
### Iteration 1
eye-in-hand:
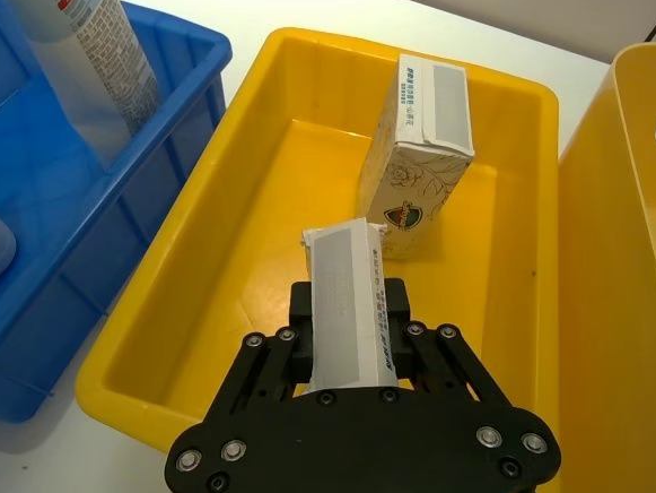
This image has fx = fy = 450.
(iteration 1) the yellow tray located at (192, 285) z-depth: 22.6 cm

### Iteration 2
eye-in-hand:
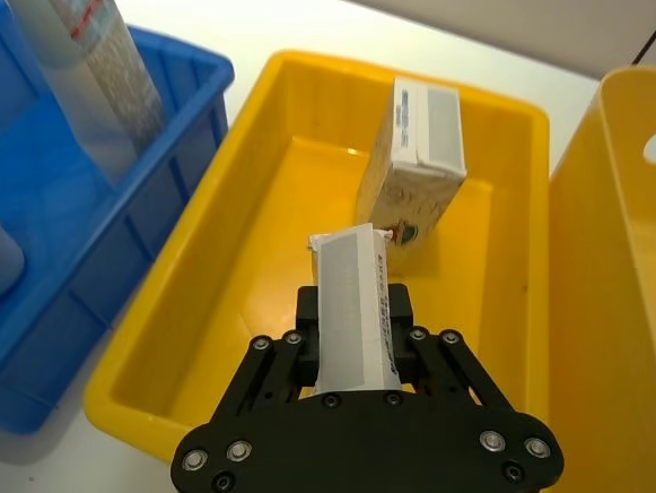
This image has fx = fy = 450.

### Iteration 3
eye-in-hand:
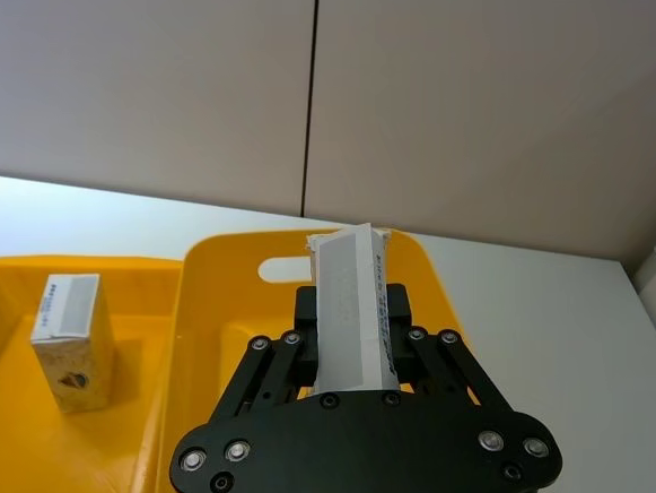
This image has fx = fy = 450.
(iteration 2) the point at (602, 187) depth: 18.7 cm
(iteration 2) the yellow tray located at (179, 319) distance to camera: 22.0 cm
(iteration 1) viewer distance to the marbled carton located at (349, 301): 14.7 cm
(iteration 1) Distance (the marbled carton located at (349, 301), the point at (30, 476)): 18.0 cm
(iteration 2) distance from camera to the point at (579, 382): 18.2 cm
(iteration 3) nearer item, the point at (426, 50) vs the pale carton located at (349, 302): the pale carton located at (349, 302)
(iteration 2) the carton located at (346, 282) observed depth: 15.6 cm
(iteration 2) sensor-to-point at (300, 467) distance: 10.1 cm
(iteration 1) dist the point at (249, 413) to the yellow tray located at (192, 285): 12.2 cm
